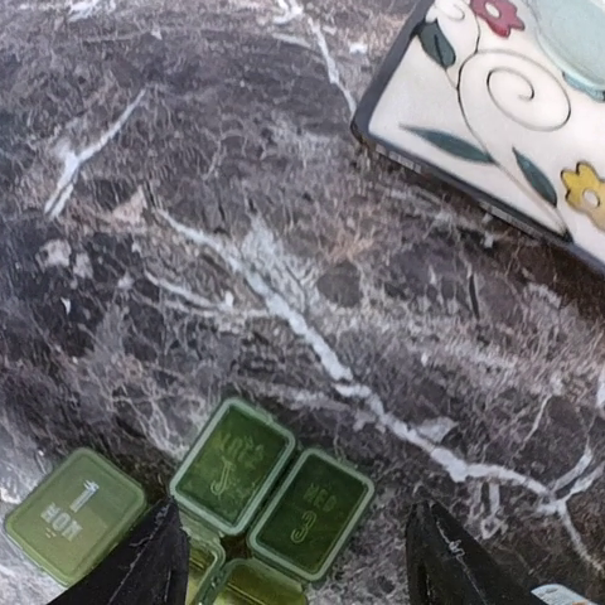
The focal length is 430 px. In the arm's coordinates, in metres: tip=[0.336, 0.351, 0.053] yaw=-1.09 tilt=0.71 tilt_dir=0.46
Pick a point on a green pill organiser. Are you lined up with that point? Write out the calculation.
Green pill organiser: pixel (87, 503)
Where the gripper would land, going straight down: (298, 497)
Gap right in the image ≈ -0.061 m
Gap up in the image ≈ -0.003 m
Image right, in the arm's axes = (cos(yaw), sin(yaw)) = (cos(-1.09), sin(-1.09)) = (0.462, -0.887)
Image up, in the arm's axes = (-sin(yaw), cos(yaw)) = (0.887, 0.462)
Move = gap right * image right + gap up * image up = -0.061 * (0.462, -0.887) + (-0.003) * (0.887, 0.462) = (-0.031, 0.053) m
Target = tip + move = (0.336, 0.351) + (-0.031, 0.053) = (0.305, 0.404) m
Distance to move = sqrt((-0.031)^2 + 0.053^2) = 0.061 m
Lined up (within 0.02 m)? 0.061 >= 0.02, so no
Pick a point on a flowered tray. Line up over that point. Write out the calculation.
Flowered tray: pixel (603, 173)
Where the gripper would land, going straight down: (298, 497)
Gap right in the image ≈ 0.135 m
Gap up in the image ≈ 0.120 m
Image right, in the arm's axes = (cos(yaw), sin(yaw)) = (cos(-1.09), sin(-1.09)) = (0.462, -0.887)
Image up, in the arm's axes = (-sin(yaw), cos(yaw)) = (0.887, 0.462)
Move = gap right * image right + gap up * image up = 0.135 * (0.462, -0.887) + 0.120 * (0.887, 0.462) = (0.169, -0.064) m
Target = tip + move = (0.336, 0.351) + (0.169, -0.064) = (0.505, 0.287) m
Distance to move = sqrt(0.169^2 + (-0.064)^2) = 0.181 m
Lined up before moving (within 0.02 m)? 0.181 >= 0.02, so no
